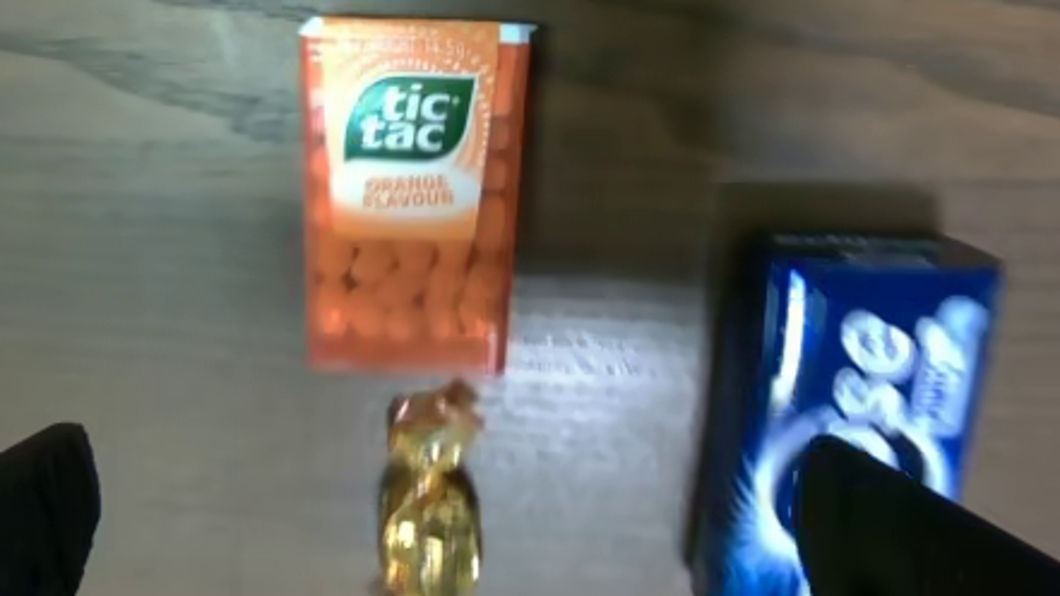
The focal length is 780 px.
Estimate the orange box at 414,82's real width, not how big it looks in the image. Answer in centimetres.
3.7
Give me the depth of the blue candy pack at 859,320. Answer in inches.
5.1
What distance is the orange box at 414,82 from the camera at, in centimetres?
13.2
